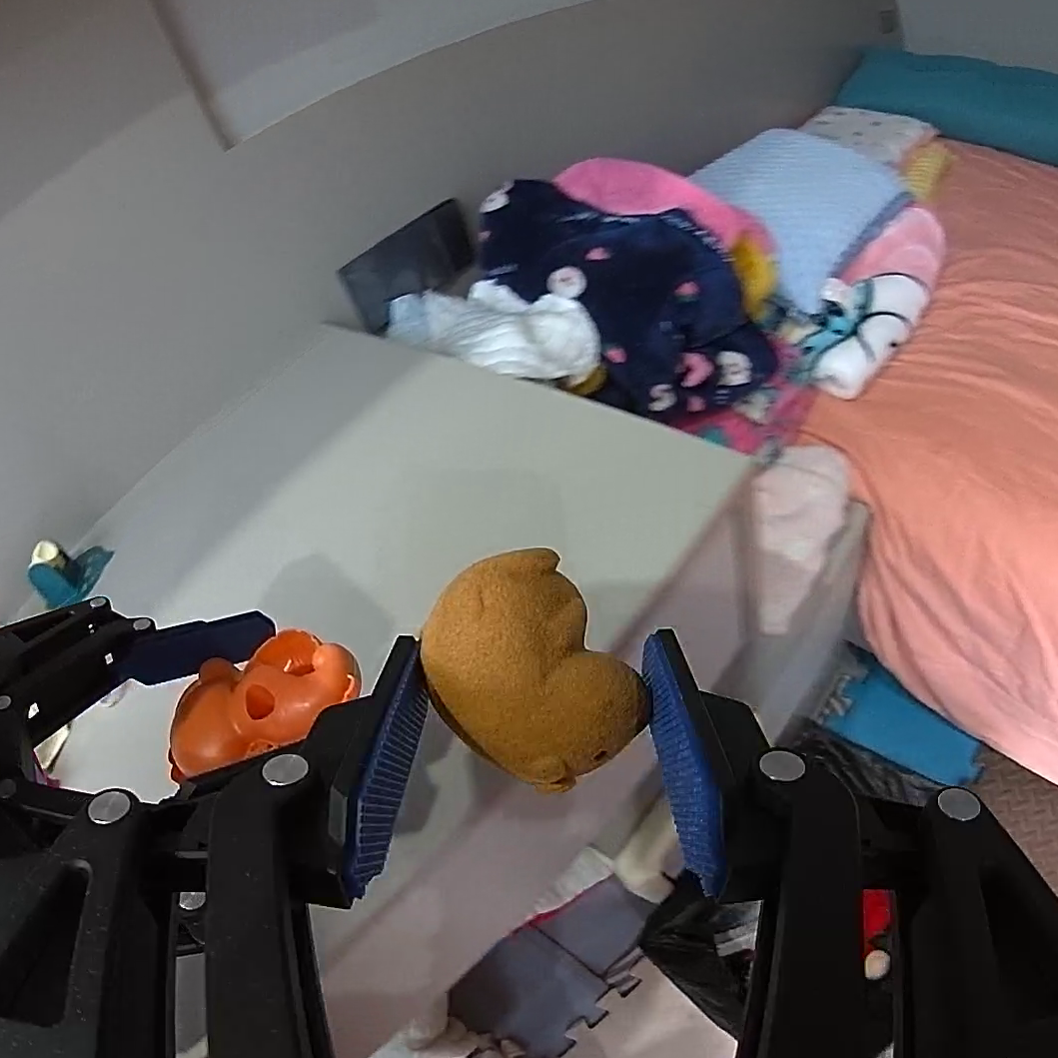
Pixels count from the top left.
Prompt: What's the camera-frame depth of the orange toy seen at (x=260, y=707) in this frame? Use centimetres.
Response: 15.5 cm.

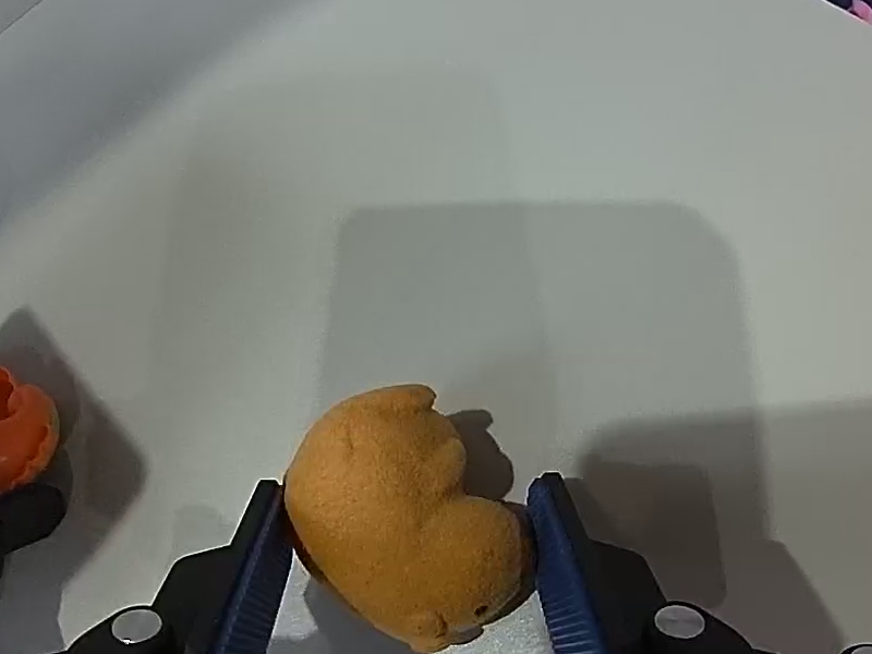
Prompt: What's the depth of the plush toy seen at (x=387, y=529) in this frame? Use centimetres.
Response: 9.7 cm.

